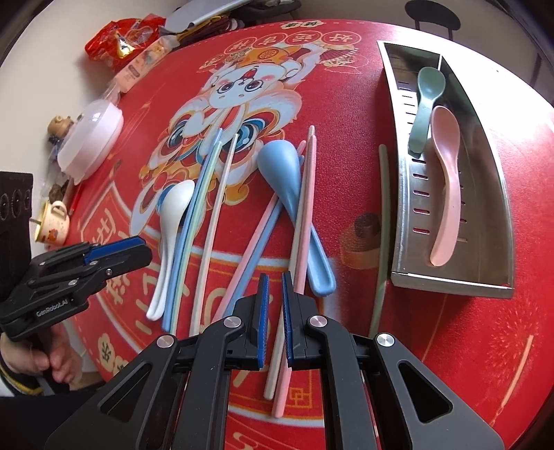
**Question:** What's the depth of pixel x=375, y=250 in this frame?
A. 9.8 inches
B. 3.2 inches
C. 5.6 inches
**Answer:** C.

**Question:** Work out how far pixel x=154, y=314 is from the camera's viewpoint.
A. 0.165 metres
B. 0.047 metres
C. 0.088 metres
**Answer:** A.

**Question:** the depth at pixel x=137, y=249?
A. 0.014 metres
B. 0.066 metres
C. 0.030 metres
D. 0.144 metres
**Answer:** D.

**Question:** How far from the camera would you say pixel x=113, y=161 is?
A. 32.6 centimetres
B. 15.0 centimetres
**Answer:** A.

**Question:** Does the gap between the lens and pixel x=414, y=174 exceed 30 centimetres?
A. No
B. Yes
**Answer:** A.

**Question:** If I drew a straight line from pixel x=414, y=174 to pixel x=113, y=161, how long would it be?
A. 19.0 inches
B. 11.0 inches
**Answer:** A.

